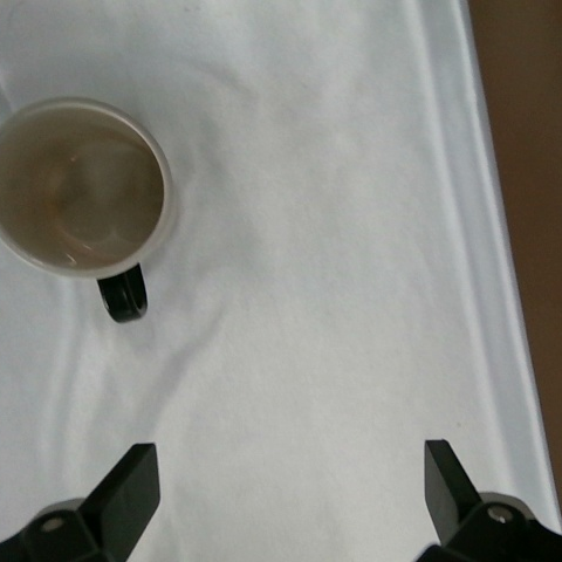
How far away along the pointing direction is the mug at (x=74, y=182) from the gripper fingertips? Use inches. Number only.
6.4

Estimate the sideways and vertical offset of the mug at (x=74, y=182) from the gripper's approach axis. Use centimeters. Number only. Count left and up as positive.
(+15.9, +11.2)

